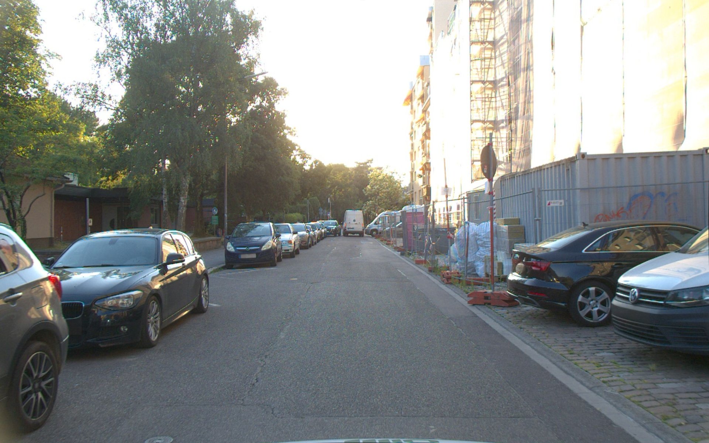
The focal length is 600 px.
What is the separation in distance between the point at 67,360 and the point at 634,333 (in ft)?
18.2

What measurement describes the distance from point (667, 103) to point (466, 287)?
8.69 metres

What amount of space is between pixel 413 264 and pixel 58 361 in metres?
16.9

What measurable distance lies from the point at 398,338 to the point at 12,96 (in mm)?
30355

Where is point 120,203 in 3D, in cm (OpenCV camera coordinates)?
(-2117, -123, 5268)

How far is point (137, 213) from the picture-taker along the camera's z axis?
1947 inches

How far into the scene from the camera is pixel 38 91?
3150cm

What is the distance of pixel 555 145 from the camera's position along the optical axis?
2228cm

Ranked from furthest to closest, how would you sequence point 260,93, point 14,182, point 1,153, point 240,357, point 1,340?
1. point 260,93
2. point 14,182
3. point 1,153
4. point 240,357
5. point 1,340

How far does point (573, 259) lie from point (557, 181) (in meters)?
4.13

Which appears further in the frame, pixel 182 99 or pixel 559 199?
pixel 182 99

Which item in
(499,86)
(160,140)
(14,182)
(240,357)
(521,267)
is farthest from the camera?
(499,86)

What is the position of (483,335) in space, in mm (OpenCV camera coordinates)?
(1676, 1521, 8121)

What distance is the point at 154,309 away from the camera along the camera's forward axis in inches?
285

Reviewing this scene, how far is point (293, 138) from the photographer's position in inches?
2873

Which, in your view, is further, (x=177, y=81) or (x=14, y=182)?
(x=177, y=81)

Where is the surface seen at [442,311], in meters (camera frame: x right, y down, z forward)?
(1.38, 1.51, 10.06)

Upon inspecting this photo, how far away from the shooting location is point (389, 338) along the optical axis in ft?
25.4

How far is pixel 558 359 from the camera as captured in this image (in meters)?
6.72

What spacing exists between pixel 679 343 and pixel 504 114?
25.0 meters

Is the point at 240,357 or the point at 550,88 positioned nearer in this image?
the point at 240,357

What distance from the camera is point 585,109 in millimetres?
19444

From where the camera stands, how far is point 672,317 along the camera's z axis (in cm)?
585
